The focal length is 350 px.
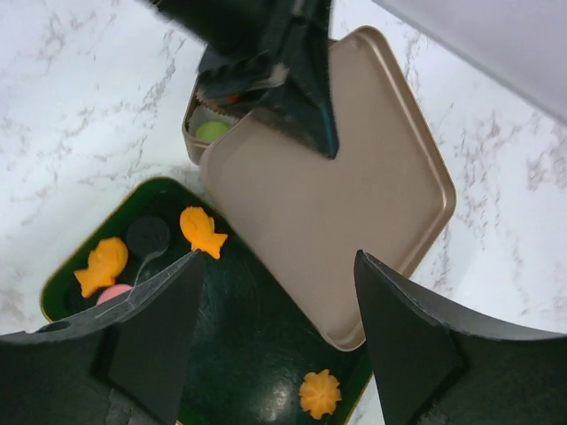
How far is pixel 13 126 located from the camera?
1.321 feet

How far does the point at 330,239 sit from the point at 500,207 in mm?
320

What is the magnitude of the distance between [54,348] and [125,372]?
0.089 feet

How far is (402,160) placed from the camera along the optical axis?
0.981ft

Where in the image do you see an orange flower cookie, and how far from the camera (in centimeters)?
(319, 393), 33.9 centimeters

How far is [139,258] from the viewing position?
36.2 cm

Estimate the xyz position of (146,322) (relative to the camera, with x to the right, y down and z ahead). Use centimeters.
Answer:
(-3.5, 2.8, 8.8)

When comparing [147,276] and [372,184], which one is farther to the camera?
[147,276]

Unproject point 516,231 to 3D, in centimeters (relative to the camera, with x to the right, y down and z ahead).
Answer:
(30.5, 2.4, 44.5)

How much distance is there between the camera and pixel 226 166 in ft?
0.686

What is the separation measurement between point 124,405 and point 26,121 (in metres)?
0.452

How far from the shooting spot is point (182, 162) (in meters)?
0.415

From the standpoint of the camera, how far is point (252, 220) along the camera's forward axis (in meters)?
0.221

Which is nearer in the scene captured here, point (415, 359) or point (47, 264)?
point (415, 359)

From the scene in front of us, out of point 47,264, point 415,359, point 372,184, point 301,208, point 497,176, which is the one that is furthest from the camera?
point 497,176

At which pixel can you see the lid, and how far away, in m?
(354, 177), 0.269 m

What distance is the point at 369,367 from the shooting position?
0.349 m

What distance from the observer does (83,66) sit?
1.445 feet

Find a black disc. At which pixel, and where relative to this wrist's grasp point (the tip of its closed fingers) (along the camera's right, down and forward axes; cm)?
(148, 235), offset (-13.9, 0.3, 21.7)

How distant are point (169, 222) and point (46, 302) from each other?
0.450 ft
